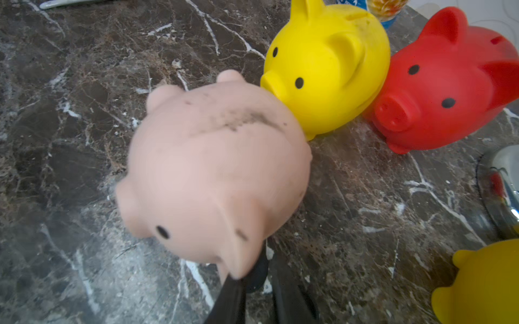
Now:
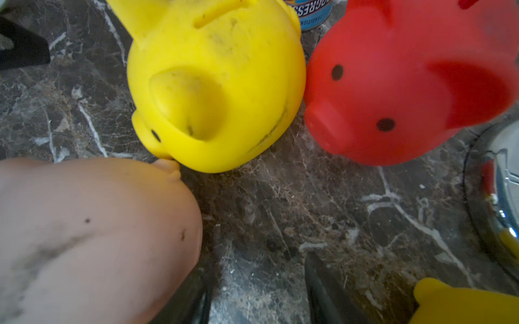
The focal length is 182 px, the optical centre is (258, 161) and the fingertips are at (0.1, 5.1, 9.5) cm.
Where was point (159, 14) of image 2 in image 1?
[322, 7]
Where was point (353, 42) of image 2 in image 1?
[428, 52]
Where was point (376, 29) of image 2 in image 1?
[443, 45]
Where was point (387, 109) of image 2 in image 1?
[450, 92]
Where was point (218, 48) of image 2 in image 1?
[360, 33]
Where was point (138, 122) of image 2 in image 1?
[272, 77]
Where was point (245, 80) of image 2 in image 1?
[371, 55]
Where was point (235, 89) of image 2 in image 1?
[367, 58]
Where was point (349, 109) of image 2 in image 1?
[420, 93]
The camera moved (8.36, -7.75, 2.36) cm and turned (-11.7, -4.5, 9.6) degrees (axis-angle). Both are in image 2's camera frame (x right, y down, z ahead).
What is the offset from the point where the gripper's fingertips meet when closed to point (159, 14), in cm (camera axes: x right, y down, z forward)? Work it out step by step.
Match in image 1: (322, 7)
Lens distortion: small
Without the rotation = (322, 7) rotated by (11.7, 4.5, -9.6) degrees = (319, -92)
Parallax in x = 319 − 159 = 160 px
Pixels from centre = 319 − 258 = 61 px
Depth = (focal length × move right − pixels from centre × move ahead) / parallax = (182 × 8.36 − 61 × 2.36) / 160 = (1521.52 − 143.96) / 160 = 1377.56 / 160 = 8.6 cm
Right of the camera ≈ -4.7 cm
Down from the camera ≈ -6.5 cm
Offset = (right, down, depth) − fingertips = (-4.7, -6.5, 8.6) − (0.1, 5.1, 9.5) = (-4.8, -11.6, -0.9) cm
Between the fingers? no
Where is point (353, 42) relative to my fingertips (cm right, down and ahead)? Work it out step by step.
Match in image 1: (428, 52)
Lens distortion: small
Without the rotation = (428, 52) rotated by (11.7, 4.5, -9.6) degrees = (465, -59)
Parallax in x = 465 − 353 = 112 px
Pixels from centre = 465 − 258 = 207 px
Depth = (focal length × move right − pixels from centre × move ahead) / parallax = (182 × 8.36 − 207 × 2.36) / 112 = (1521.52 − 488.52) / 112 = 1033 / 112 = 9.2 cm
Right of the camera ≈ 4.8 cm
Down from the camera ≈ -5.6 cm
Offset = (right, down, depth) − fingertips = (4.8, -5.6, 9.2) − (0.1, 5.1, 9.5) = (4.7, -10.7, -0.3) cm
Between the fingers? no
